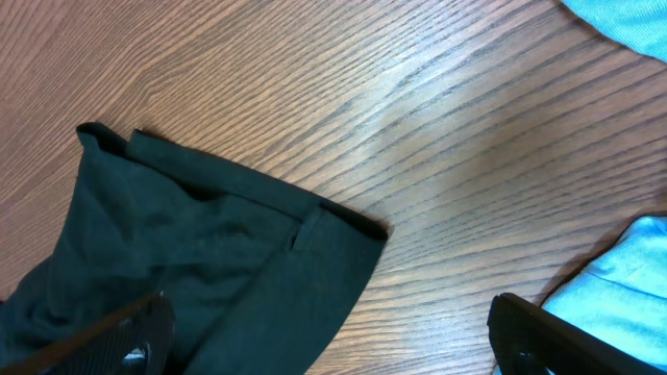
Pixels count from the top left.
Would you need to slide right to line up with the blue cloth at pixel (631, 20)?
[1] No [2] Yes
2
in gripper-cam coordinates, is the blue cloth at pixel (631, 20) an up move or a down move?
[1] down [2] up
2
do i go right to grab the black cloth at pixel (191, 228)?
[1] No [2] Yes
1
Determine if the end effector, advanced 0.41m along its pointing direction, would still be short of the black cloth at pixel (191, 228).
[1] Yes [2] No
2
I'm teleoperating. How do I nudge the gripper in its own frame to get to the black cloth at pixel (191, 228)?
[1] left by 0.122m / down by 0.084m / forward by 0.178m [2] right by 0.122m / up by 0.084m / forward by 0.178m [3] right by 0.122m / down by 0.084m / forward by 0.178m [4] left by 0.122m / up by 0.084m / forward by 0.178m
1
